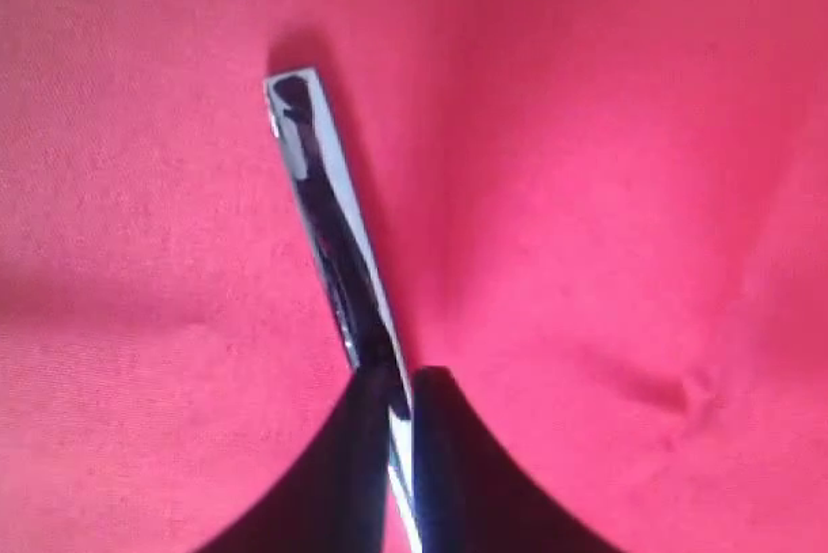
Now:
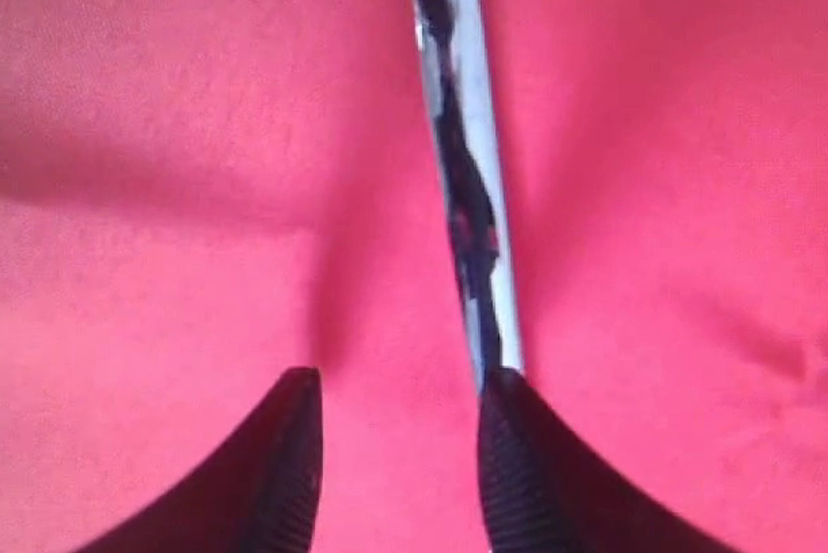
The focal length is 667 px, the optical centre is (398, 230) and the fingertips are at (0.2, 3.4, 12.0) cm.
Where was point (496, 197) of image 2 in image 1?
[372, 270]
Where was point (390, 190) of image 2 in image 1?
[276, 285]
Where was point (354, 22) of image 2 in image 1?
[217, 132]
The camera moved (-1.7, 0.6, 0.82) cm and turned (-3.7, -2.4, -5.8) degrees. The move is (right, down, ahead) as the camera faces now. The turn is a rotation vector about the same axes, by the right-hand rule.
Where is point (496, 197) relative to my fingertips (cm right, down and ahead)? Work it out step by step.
In image 1: (372, 270)
Lens distortion: small
With the camera's turn undone = (372, 270) rotated by (3.7, 2.4, 5.8) degrees = (398, 226)
Disparity in x = 398 - 496 = -98 px
Pixels from centre = 398 - 398 = 0 px
Depth = (focal length * move right - pixels from centre * move ahead) / disparity = (667 * (-1.7) - 0 * 0.82) / (-98) = (-1133.9 - 0) / (-98) = -1133.9 / (-98) = 11.6 cm
Right of the camera = (x - centre x) * depth / focal length = (496 - 398) * 11.6 / 667 = 1.7 cm
Down from the camera = (y - centre y) * depth / focal length = (197 - 230) * 11.6 / 667 = -0.6 cm
Offset = (right, down, depth) - fingertips = (1.7, -0.6, 11.6) - (0.2, 3.4, 12.0) = (1.5, -4.0, -0.4) cm
Between the fingers? no
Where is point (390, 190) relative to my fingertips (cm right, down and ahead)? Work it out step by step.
In image 1: (276, 285)
Lens distortion: small
With the camera's turn undone = (276, 285) rotated by (3.7, 2.4, 5.8) degrees = (302, 231)
Disparity in x = 302 - 390 = -88 px
Pixels from centre = 302 - 398 = -96 px
Depth = (focal length * move right - pixels from centre * move ahead) / disparity = (667 * (-1.7) - (-96) * 0.82) / (-88) = (-1133.9 - (-78.72)) / (-88) = -1055.18 / (-88) = 12.0 cm
Right of the camera = (x - centre x) * depth / focal length = (390 - 398) * 12.0 / 667 = -0.1 cm
Down from the camera = (y - centre y) * depth / focal length = (190 - 230) * 12.0 / 667 = -0.7 cm
Offset = (right, down, depth) - fingertips = (-0.1, -0.7, 12.0) - (0.2, 3.4, 12.0) = (-0.3, -4.1, 0.0) cm
Between the fingers? no
